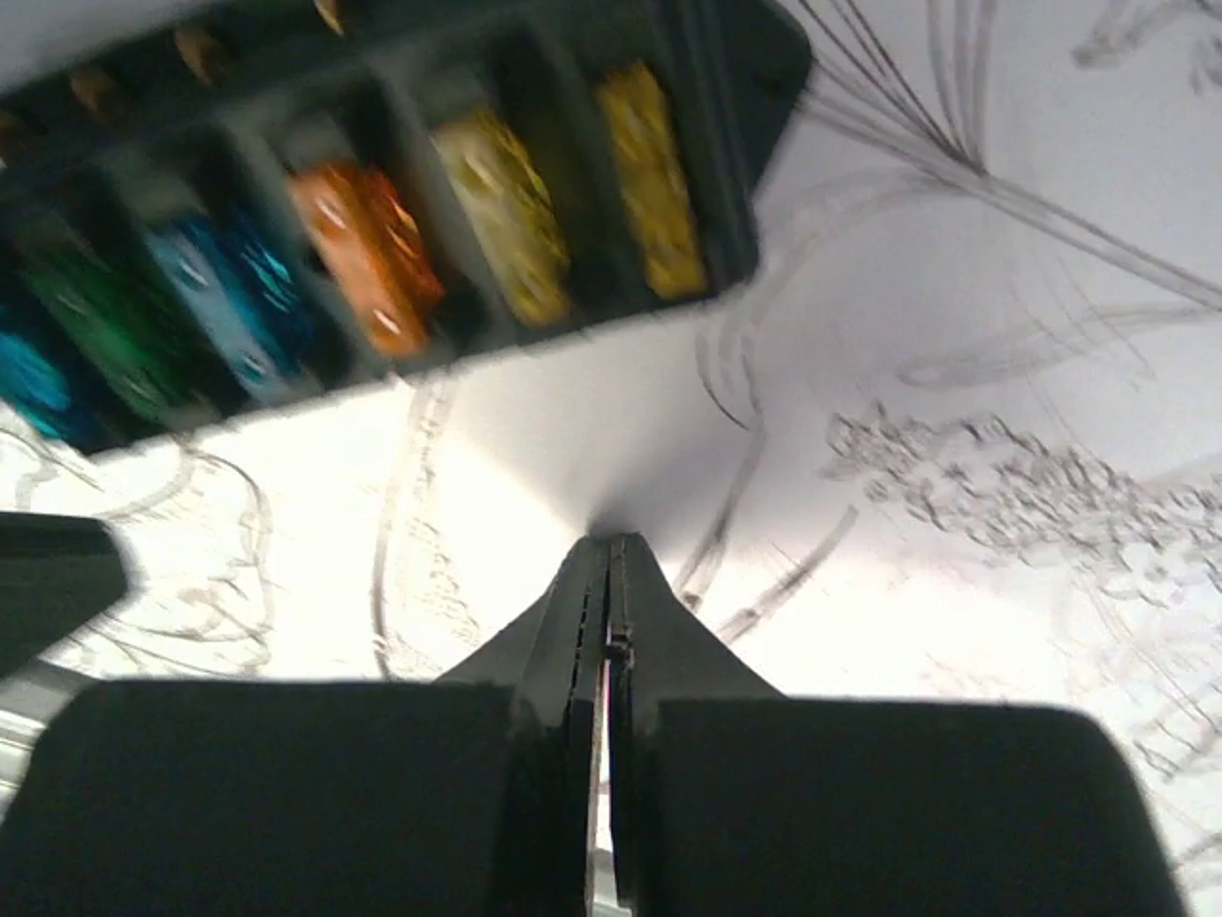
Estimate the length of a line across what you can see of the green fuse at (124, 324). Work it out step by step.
Actual span ≈ 1.1 cm
Endpoints: (86, 356), (162, 293)
Span in pixels = sqrt((162 - 86)^2 + (356 - 293)^2) = 99 px
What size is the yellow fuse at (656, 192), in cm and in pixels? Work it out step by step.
Actual span ≈ 2.1 cm
Endpoints: (624, 68), (683, 296)
Span in pixels = sqrt((683 - 624)^2 + (296 - 68)^2) = 236 px
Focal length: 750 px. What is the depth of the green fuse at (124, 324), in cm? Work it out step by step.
Depth = focal length * actual span / span in pixels = 750 * 1.1 / 99 = 8.3 cm
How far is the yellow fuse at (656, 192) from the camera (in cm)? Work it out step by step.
Depth = focal length * actual span / span in pixels = 750 * 2.1 / 236 = 6.7 cm
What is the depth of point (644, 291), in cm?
7.7
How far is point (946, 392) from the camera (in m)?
0.123
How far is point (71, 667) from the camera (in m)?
0.190
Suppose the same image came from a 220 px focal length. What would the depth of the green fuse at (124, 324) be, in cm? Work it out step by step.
Depth = focal length * actual span / span in pixels = 220 * 1.1 / 99 = 2.4 cm
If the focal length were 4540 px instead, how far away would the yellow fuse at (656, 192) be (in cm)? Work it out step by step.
Depth = focal length * actual span / span in pixels = 4540 * 2.1 / 236 = 40.4 cm
